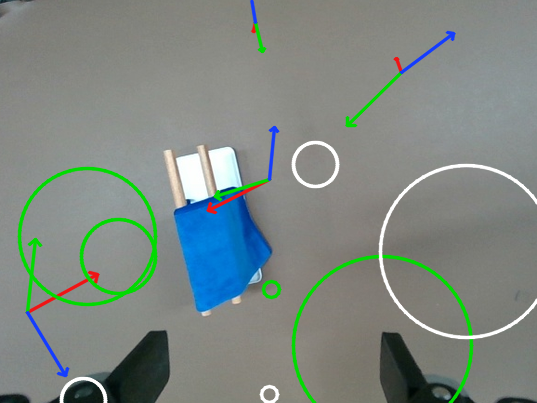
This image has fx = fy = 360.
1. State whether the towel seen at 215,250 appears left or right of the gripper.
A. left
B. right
A. left
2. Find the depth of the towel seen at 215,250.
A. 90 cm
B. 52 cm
B. 52 cm
